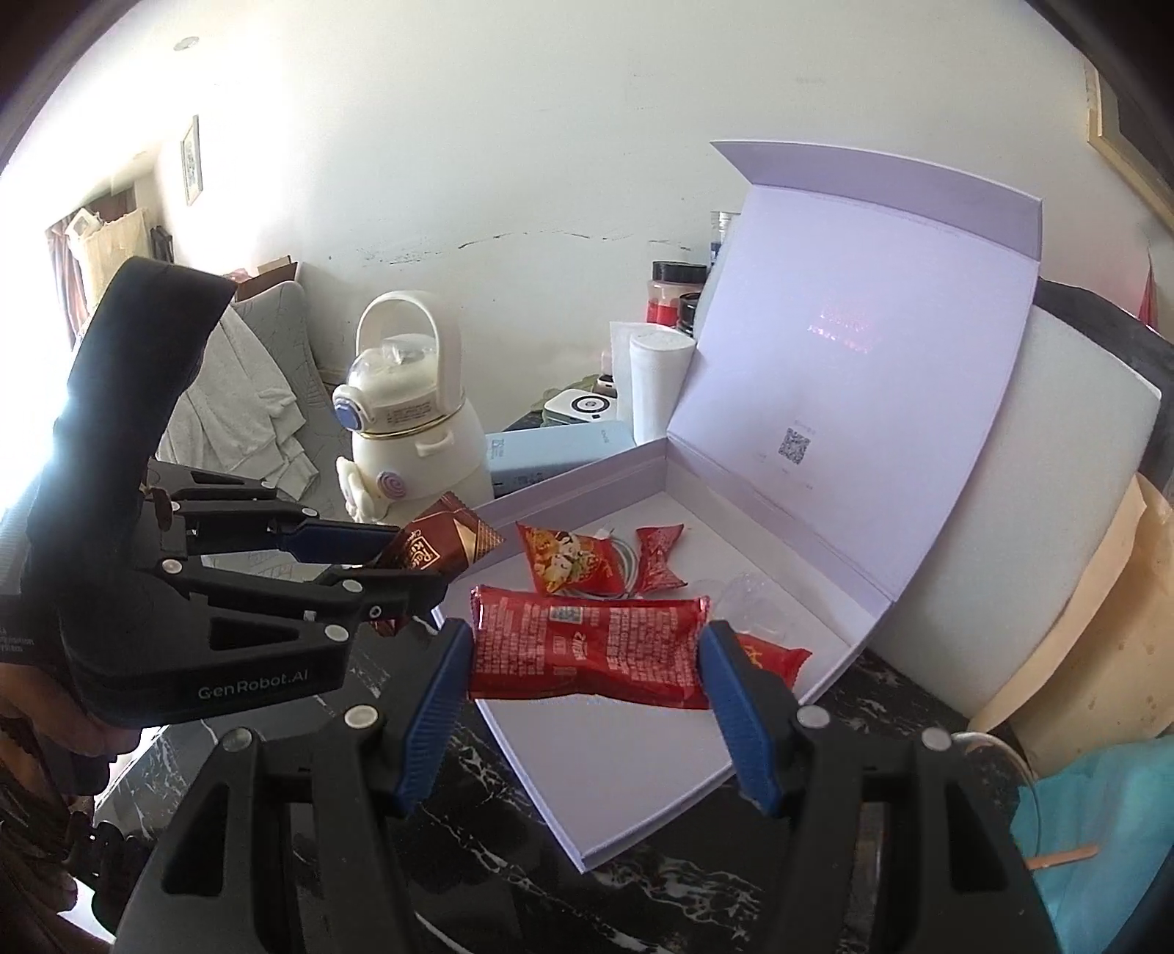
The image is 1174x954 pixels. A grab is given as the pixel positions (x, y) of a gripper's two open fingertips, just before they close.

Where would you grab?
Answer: [[638, 798], [659, 854]]

